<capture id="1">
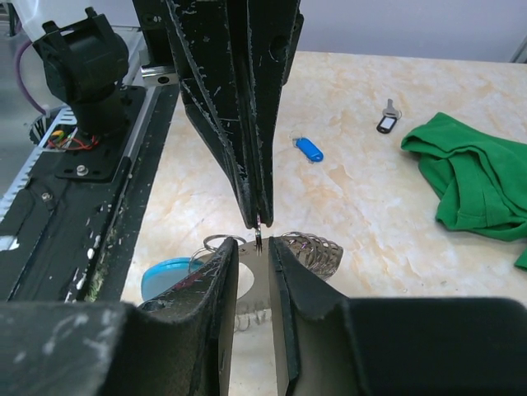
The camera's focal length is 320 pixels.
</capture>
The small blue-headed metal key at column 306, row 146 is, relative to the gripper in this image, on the right.
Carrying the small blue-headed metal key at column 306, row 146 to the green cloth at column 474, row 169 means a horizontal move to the right in the frame.
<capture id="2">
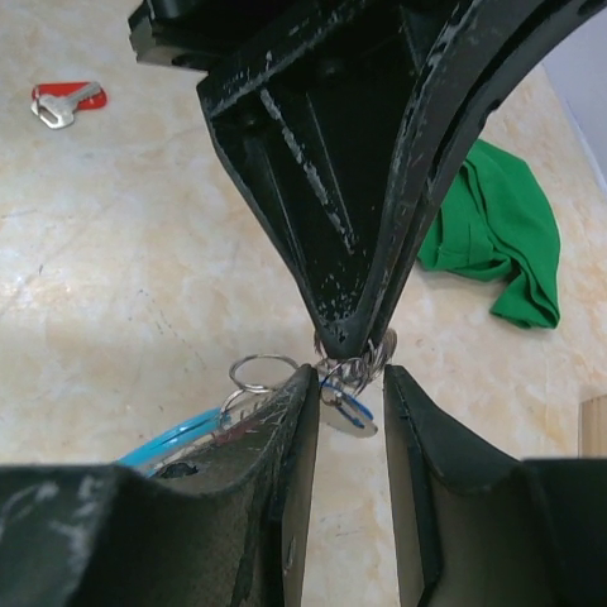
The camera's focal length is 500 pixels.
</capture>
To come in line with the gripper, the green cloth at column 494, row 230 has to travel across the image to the left.
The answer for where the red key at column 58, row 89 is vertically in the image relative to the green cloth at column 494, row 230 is up.
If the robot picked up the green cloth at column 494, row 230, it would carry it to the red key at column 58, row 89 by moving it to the left in the frame.
